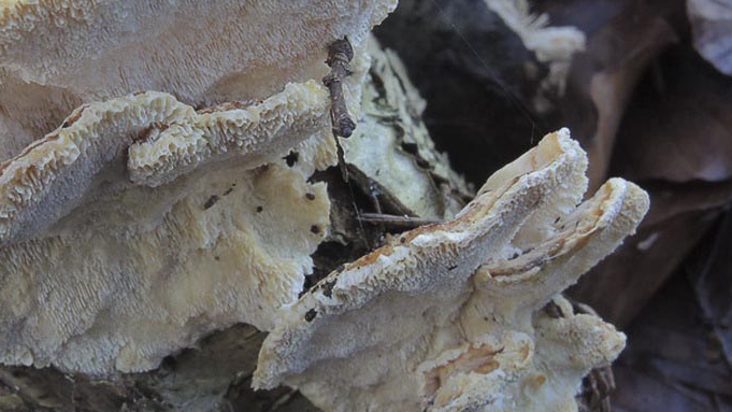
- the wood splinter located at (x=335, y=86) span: 1.5 cm.
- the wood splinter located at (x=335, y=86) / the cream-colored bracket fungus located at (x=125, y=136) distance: 3.7 cm.
